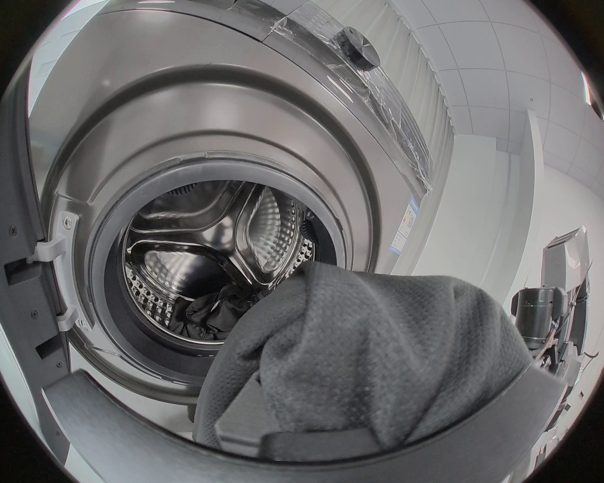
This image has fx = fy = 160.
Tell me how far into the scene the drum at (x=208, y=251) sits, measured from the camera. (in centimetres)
39.7 cm
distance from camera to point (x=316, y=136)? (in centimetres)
14.7 cm
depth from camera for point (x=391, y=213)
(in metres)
0.246 m
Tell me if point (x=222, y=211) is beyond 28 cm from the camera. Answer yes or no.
Yes
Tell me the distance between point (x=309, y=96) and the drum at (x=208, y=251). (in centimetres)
40.7 cm
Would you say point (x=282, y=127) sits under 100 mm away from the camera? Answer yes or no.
No
